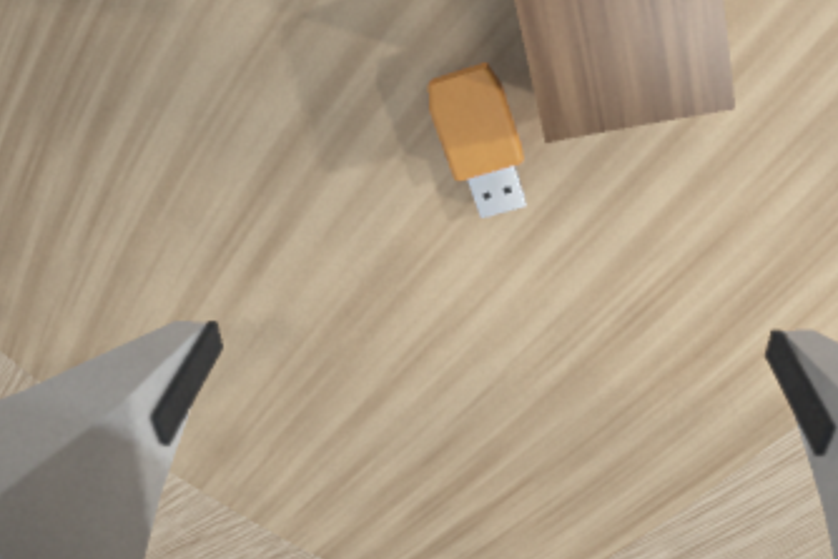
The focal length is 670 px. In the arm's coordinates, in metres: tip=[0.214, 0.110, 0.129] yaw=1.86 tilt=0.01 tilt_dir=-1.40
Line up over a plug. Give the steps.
Plug: pixel (480, 136)
Spot straight below the gripper: (499, 177)
Error right in the picture ≈ -0.004 m
Error up in the picture ≈ 0.012 m
Picture right, in the arm's axes = (cos(yaw), sin(yaw)) = (cos(1.86), sin(1.86)) = (-0.285, 0.958)
Picture up, in the arm's axes = (-sin(yaw), cos(yaw)) = (-0.958, -0.285)
Move = error right × picture right + error up × picture up = -0.004 × (-0.285, 0.958) + 0.012 × (-0.958, -0.285) = (-0.010, -0.007) m
New position = tip + move = (0.214, 0.110) + (-0.010, -0.007) = (0.204, 0.103) m
Distance to move = √((-0.010)² + (-0.007)²) = 0.012 m
Lined up already (within 0.02 m)? 0.012 < 0.02, so yes
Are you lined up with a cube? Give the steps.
Cube: pixel (623, 23)
Spot straight below the gripper: (499, 177)
Error right in the picture ≈ 0.022 m
Error up in the picture ≈ 0.043 m
Picture right, in the arm's axes = (cos(yaw), sin(yaw)) = (cos(1.86), sin(1.86)) = (-0.285, 0.958)
Picture up, in the arm's axes = (-sin(yaw), cos(yaw)) = (-0.958, -0.285)
Move = error right × picture right + error up × picture up = 0.022 × (-0.285, 0.958) + 0.043 × (-0.958, -0.285) = (-0.047, 0.009) m
New position = tip + move = (0.214, 0.110) + (-0.047, 0.009) = (0.167, 0.119) m
Distance to move = √((-0.047)² + 0.009²) = 0.048 m
Lined up (within 0.02 m)? 0.048 ≥ 0.02, so no
